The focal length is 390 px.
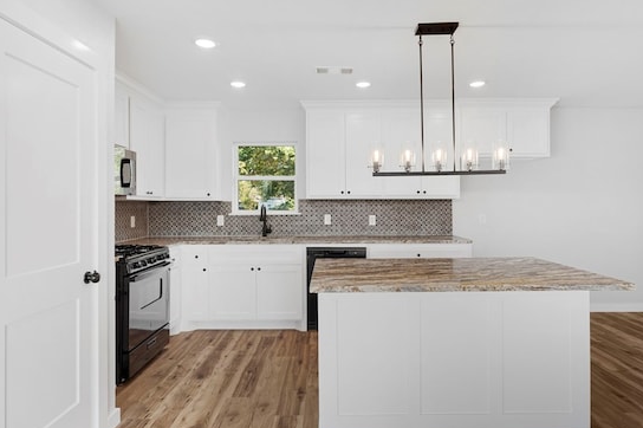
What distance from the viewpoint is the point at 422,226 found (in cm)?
459

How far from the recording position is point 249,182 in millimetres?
4761

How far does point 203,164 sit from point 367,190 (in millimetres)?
1817

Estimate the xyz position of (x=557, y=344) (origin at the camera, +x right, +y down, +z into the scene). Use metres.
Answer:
(1.27, 0.70, 2.10)

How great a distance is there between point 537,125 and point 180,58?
140 inches

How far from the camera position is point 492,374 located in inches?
83.7

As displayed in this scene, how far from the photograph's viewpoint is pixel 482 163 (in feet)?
14.8

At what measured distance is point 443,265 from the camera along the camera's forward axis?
2.50 meters

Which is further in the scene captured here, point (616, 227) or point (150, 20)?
point (616, 227)

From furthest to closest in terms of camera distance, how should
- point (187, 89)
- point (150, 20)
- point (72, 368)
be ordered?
point (187, 89) → point (150, 20) → point (72, 368)

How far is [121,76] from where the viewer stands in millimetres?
3366

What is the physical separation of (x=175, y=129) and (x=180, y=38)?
6.02 feet

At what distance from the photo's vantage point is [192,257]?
4060 millimetres

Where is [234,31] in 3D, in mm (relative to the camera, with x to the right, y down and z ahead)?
(-553, -1168, 2503)

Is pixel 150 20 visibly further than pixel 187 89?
No

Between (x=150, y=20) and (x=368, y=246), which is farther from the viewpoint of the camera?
(x=368, y=246)

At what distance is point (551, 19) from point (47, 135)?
278 centimetres

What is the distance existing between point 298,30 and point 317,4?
35 cm

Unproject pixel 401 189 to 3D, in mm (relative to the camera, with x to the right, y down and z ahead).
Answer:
(871, -265, 4245)

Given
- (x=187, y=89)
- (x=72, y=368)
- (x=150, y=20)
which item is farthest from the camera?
(x=187, y=89)

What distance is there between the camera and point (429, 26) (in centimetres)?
235

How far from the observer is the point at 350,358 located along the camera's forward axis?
2.15 m

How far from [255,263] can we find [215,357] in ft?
3.29
